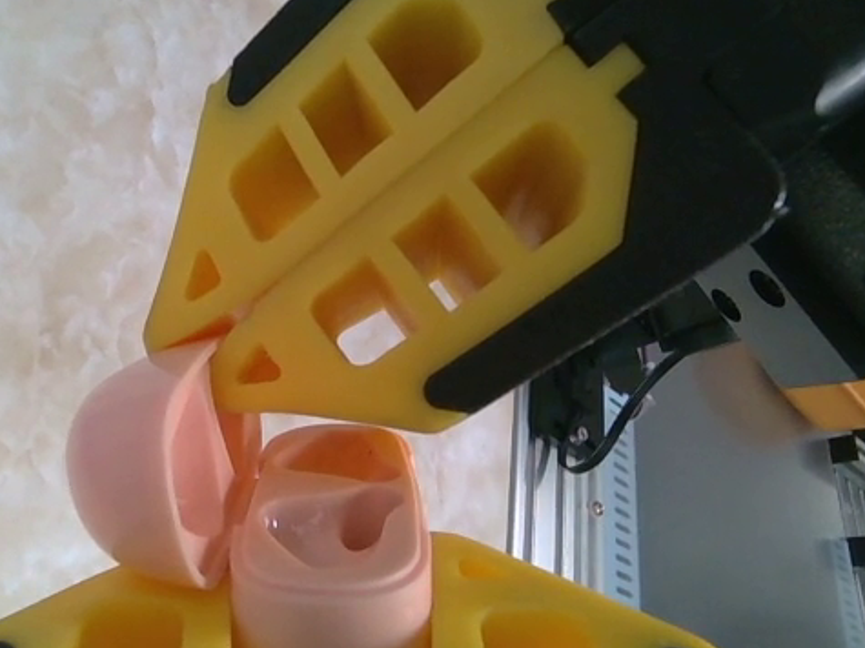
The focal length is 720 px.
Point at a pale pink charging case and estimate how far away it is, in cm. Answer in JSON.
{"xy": [325, 596], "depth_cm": 6.3}
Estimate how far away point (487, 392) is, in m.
0.075
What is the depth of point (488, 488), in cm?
42.9
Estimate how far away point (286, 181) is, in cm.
9.3
